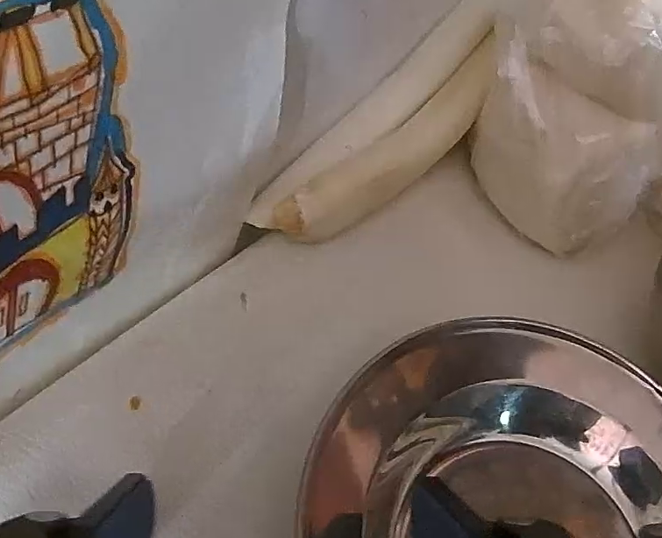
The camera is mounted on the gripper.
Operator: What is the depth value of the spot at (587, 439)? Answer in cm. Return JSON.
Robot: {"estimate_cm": 19.8}
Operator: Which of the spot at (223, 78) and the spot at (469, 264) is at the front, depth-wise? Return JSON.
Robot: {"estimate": "spot at (223, 78)"}
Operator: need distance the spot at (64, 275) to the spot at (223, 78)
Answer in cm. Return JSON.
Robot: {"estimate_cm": 7.0}
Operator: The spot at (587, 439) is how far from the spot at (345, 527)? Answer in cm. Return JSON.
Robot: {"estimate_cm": 9.0}
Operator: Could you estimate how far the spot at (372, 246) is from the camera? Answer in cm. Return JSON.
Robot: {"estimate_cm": 24.8}
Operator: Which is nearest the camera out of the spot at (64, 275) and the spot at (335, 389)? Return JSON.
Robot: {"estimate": "spot at (64, 275)"}
